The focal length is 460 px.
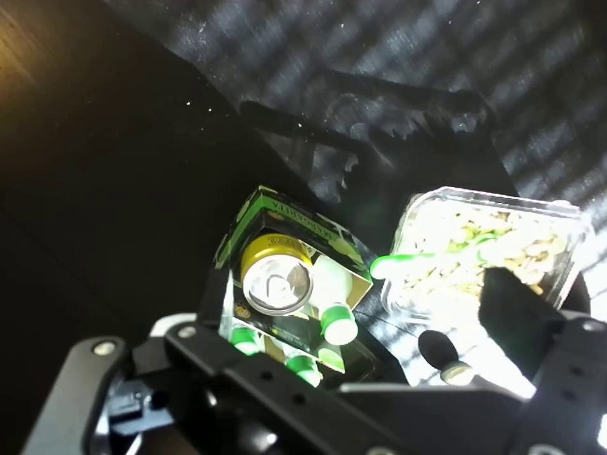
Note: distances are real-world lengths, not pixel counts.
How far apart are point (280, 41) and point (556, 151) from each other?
30.4cm

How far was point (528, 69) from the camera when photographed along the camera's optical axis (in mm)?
455

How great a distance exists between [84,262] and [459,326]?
43.9 centimetres

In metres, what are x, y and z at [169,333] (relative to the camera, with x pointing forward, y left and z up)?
(0.112, 0.033, -0.026)

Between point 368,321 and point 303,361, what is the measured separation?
20.7 centimetres

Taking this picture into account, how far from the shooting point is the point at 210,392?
0.314 feet

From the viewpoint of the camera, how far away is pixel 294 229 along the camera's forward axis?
390 millimetres

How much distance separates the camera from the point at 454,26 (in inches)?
16.95

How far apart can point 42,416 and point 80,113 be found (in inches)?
15.91

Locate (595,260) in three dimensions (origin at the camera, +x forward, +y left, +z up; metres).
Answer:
(0.562, -0.338, -0.039)

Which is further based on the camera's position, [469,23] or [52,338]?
[52,338]

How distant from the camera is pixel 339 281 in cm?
39.0

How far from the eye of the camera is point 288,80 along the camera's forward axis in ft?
1.423

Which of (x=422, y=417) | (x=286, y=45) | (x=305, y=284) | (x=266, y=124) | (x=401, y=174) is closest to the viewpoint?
(x=422, y=417)

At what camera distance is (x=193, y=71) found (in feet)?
1.381

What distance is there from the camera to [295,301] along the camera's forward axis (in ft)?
1.183

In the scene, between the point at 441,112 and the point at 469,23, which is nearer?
the point at 469,23
